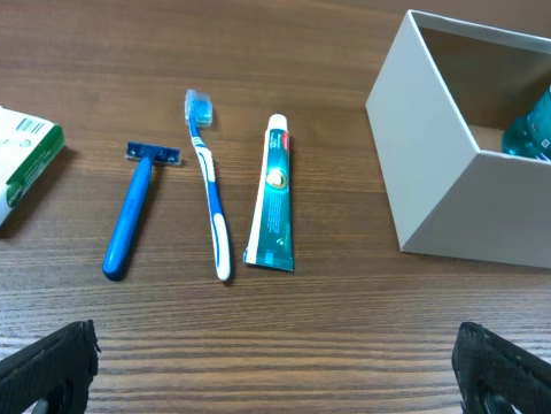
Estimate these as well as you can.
A string stretched from the spot at pixel [268, 347] to the spot at pixel [277, 61] would measure 12.8 inches.
Depth-wise, the spot at pixel [365, 104] exceeds the spot at pixel [29, 290] by 7.4 inches.
In the depth comparison of the spot at pixel [277, 61] and the spot at pixel [448, 51], the closer one is the spot at pixel [448, 51].
From the viewpoint of this photo, the spot at pixel [513, 222] is 9.9 inches away.
The spot at pixel [268, 347] lies at roughly 8.7 inches from the camera.
The spot at pixel [8, 122] is at a depth of 10.1 inches.
The distance from the spot at pixel [8, 122] to the spot at pixel [448, 51] is 14.6 inches.
The spot at pixel [513, 222] and the spot at pixel [365, 104] sit about 8.1 inches from each other.
